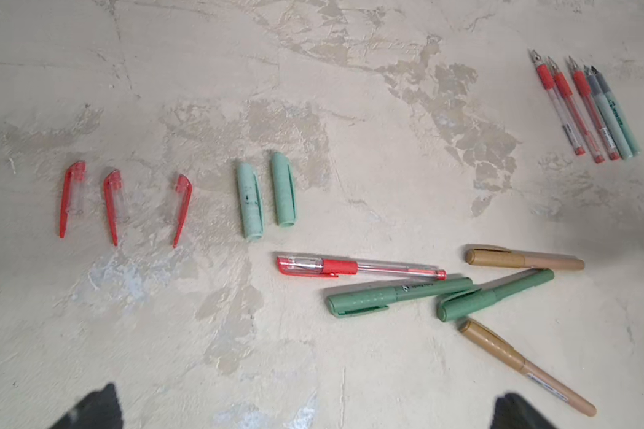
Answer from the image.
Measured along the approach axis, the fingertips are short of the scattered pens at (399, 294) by 195 millimetres.
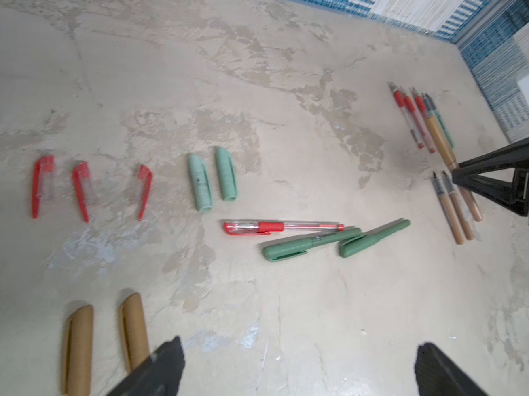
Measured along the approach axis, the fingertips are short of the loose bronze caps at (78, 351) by 71 millimetres.
